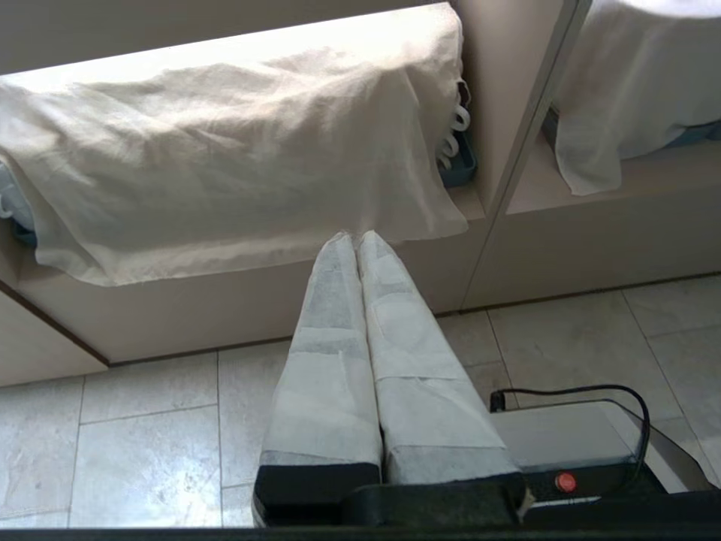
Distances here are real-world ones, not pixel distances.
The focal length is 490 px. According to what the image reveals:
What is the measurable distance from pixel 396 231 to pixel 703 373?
0.810 meters

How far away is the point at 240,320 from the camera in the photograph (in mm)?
1006

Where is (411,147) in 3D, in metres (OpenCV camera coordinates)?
(0.074, -0.186, 0.754)

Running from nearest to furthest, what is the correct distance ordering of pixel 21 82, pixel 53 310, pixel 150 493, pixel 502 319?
1. pixel 21 82
2. pixel 53 310
3. pixel 150 493
4. pixel 502 319

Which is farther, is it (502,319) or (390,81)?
(502,319)

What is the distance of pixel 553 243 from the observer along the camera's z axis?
96.0cm

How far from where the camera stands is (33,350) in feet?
3.105

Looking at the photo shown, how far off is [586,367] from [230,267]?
834 mm

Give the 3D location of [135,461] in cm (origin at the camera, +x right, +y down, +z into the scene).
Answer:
(-50.3, 42.7, 103.2)

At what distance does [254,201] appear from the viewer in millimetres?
785

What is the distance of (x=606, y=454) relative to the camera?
0.815 meters

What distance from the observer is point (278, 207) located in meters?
0.800

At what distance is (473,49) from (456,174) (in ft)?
0.636

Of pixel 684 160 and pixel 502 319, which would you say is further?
pixel 502 319

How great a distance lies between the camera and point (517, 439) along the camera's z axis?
82.4 cm

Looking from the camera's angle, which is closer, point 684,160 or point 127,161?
point 127,161

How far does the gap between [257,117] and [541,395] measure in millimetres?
851

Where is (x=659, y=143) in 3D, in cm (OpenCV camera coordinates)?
(50.0, -21.3, 87.1)

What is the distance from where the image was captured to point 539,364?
3.772ft

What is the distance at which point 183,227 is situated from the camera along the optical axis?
2.614ft

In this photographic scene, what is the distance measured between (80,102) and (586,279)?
1.061m

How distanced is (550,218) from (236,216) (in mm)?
541

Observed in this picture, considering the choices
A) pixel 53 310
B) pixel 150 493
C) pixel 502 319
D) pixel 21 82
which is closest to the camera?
pixel 21 82
